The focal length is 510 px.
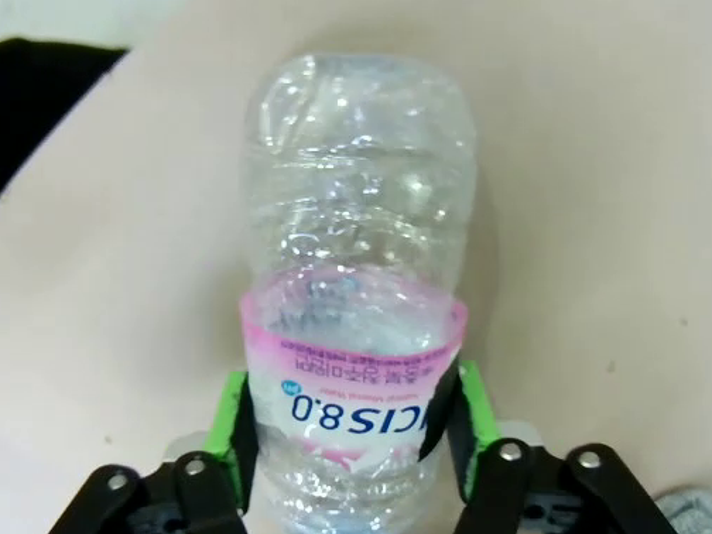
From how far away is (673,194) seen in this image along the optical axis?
14.8cm

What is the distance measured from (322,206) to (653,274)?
11.7cm

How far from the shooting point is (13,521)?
0.666 ft

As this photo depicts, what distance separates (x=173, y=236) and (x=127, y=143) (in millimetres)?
33

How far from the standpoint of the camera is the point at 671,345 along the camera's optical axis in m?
0.165

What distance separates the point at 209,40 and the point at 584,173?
0.387 feet

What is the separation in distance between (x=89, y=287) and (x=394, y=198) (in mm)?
111

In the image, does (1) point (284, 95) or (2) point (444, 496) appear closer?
(1) point (284, 95)

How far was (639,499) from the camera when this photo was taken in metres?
0.084

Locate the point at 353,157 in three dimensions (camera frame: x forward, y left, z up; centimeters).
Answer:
(11.5, 0.0, 2.5)

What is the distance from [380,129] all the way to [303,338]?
50 mm

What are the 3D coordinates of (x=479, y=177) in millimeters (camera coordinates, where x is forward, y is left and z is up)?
(147, -36, 26)

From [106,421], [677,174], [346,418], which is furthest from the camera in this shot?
[106,421]

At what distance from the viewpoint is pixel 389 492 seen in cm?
12.9

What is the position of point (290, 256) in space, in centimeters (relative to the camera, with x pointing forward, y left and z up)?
(11.7, 1.5, 0.2)

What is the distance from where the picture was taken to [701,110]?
5.45 inches

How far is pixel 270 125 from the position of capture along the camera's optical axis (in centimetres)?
11.9

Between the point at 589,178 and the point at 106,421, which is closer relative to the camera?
the point at 589,178

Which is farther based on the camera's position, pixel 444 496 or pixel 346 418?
pixel 444 496

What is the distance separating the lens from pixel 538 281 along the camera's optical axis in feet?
0.517

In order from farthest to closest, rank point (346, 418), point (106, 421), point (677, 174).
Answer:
point (106, 421) > point (677, 174) > point (346, 418)

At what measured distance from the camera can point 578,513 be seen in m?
0.092

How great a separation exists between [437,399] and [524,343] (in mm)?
57
